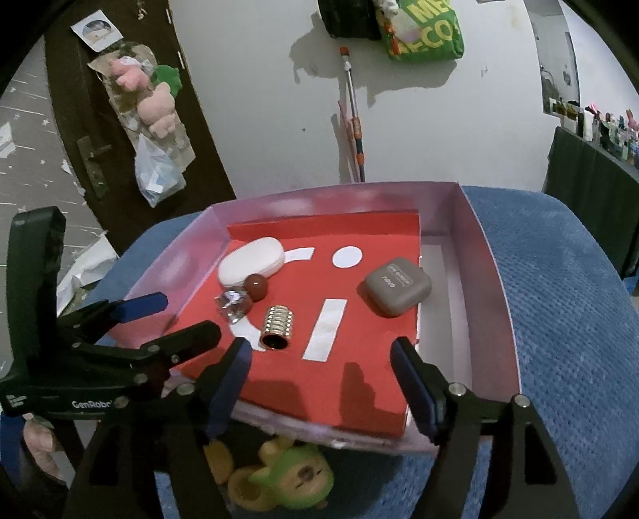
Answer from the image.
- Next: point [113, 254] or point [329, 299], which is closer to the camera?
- point [329, 299]
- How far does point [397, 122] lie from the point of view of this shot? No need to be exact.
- 0.90 metres
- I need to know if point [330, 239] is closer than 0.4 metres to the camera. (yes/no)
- yes
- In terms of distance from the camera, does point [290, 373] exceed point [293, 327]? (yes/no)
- no
